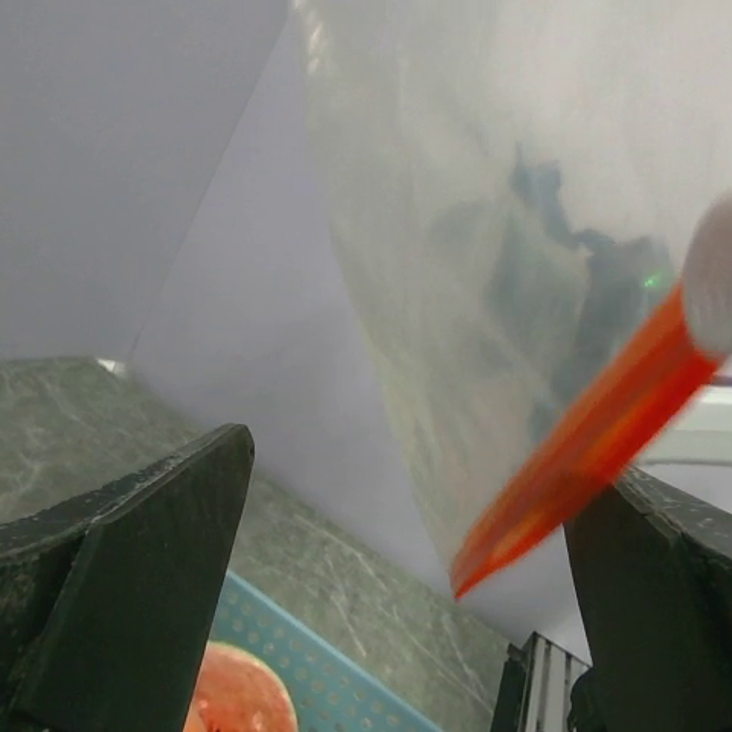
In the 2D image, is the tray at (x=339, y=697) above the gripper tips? No.
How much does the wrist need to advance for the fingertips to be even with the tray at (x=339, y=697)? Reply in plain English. In the gripper's forward direction, the gap from the tips to the tray at (x=339, y=697) measures 0.5 inches.
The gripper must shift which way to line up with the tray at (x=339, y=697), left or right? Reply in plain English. To center on the tray at (x=339, y=697), the arm must translate left.
